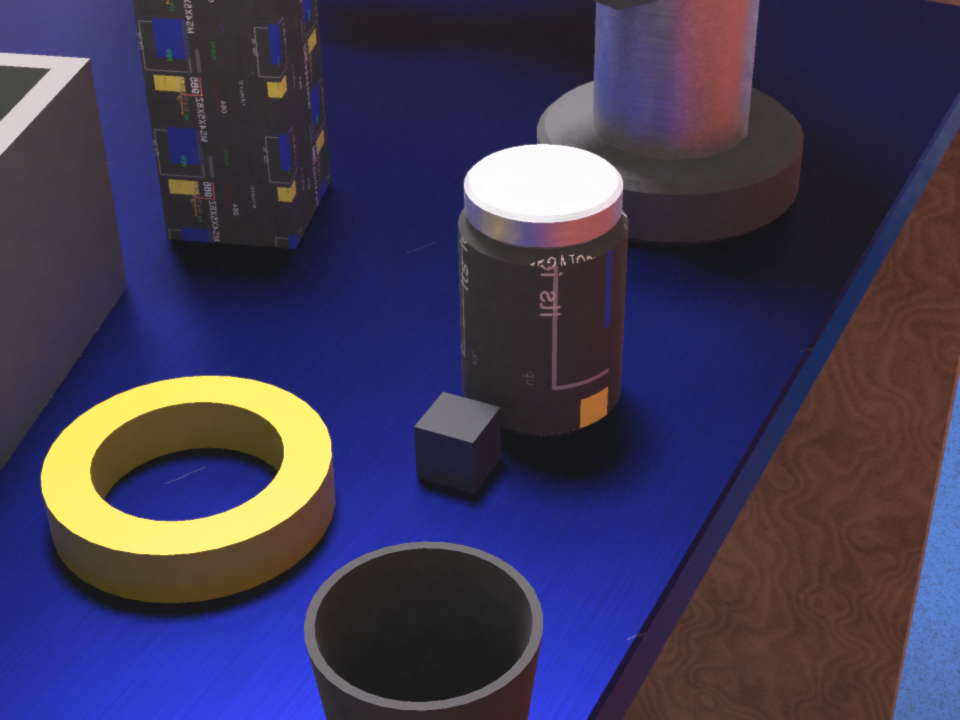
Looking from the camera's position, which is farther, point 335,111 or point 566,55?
point 566,55

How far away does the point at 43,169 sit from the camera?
0.67 m

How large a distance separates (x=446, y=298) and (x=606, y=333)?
13.4 centimetres

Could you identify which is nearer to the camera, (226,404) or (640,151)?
(226,404)

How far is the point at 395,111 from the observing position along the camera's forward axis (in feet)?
3.07

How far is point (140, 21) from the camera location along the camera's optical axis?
0.75 metres

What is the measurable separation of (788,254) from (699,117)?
0.268 ft

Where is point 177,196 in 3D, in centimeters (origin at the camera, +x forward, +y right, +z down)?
(79.9, -15.2, -8.2)

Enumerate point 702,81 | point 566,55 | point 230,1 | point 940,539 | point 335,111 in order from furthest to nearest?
point 940,539
point 566,55
point 335,111
point 702,81
point 230,1

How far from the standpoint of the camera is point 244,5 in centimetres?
73.3

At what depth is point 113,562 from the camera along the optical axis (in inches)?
23.11

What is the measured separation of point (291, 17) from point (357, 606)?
373 millimetres

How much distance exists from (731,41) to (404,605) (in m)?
0.40

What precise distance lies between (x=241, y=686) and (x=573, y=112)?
0.41 m

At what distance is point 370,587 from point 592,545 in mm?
156

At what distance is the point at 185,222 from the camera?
80.7 centimetres

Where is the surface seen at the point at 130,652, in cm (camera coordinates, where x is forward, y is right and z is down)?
(57.3, -12.6, 10.6)

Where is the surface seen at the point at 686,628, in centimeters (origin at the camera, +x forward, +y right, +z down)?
(147.3, 19.2, 24.9)

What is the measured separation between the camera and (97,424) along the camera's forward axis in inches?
25.42

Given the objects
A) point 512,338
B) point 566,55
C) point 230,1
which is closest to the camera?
point 512,338

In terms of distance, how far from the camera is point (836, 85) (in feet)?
3.13

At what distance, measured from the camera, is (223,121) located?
2.525 feet
